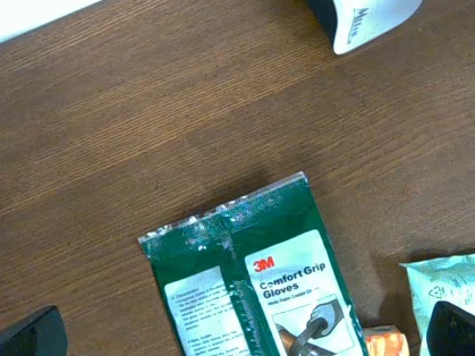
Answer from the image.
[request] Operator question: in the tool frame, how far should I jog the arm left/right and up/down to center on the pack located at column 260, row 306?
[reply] right: 0.008 metres and down: 0.122 metres
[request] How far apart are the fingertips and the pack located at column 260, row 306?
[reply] approx. 0.183 metres
